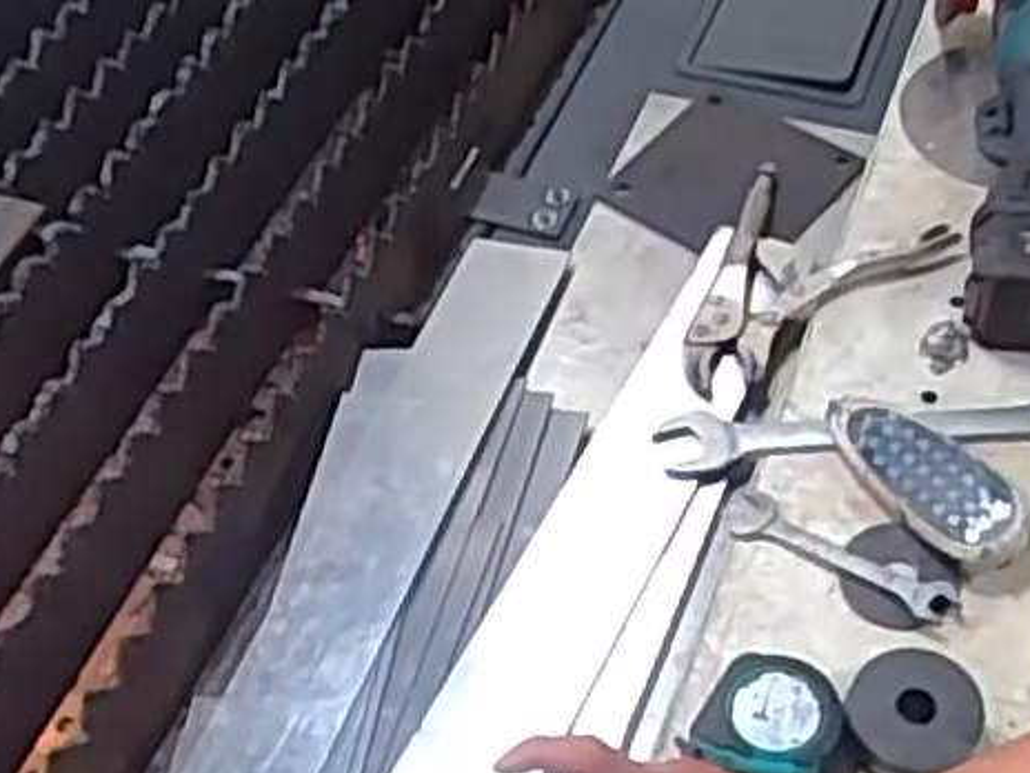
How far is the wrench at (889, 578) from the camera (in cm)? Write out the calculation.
Opposite edges: (726, 504), (960, 613)
Actual size across the view ≈ 15.9 cm
Size in pixels = √((960 - 726)² + (613 - 504)²) = 258 px
Focal length ≈ 1430 px
Depth = focal length · actual size / size in pixels = 1430 · 15.9 / 258 = 88.1 cm
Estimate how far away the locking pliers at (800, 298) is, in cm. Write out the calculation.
Opposite edges: (687, 384), (955, 227)
Actual size across the view ≈ 22.4 cm
Size in pixels = √((955 - 687)² + (384 - 227)²) = 311 px
Depth = focal length · actual size / size in pixels = 1430 · 22.4 / 311 = 103.0 cm
